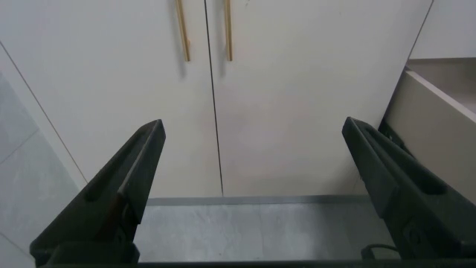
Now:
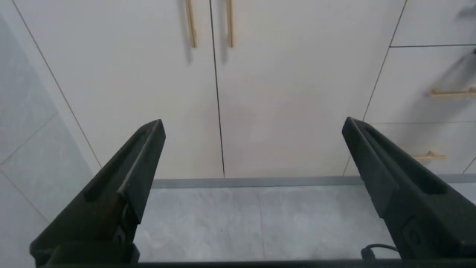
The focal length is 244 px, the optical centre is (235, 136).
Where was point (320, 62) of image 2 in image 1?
[330, 76]
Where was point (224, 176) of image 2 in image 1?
[222, 195]
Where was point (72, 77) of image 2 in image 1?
[52, 93]
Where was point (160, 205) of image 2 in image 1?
[154, 224]
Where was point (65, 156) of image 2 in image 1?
[48, 177]
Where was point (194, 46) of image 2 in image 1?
[188, 59]
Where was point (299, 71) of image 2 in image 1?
[306, 86]
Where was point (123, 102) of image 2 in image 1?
[111, 119]
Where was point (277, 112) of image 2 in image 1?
[281, 130]
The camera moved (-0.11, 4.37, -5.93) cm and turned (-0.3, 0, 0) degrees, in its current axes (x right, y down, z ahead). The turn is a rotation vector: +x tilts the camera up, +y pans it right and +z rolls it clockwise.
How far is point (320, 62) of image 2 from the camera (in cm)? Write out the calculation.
Same point in image 1: (330, 76)
Lens distortion: small
Corrected for the turn = (330, 76) rotated by (0.3, 0, 0) degrees = (330, 75)
Parallax in y = 75 - 62 = 13 px
Pixels from centre = 75 - 136 = -61 px
Depth = (focal length · move down - pixels from centre · move ahead) / parallax = (244 · 4.37 - (-61) · (-5.93)) / 13 = (1066.28 - 361.73) / 13 = 704.55 / 13 = 54.2 cm
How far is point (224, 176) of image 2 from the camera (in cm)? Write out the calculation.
Same point in image 1: (222, 195)
Lens distortion: small
Corrected for the turn = (222, 195) rotated by (0.3, 0, 0) degrees = (222, 194)
Parallax in y = 194 - 176 = 18 px
Pixels from centre = 194 - 136 = 58 px
Depth = (focal length · move down - pixels from centre · move ahead) / parallax = (244 · 4.37 - 58 · (-5.93)) / 18 = (1066.28 - (-343.94)) / 18 = 1410.22 / 18 = 78.3 cm
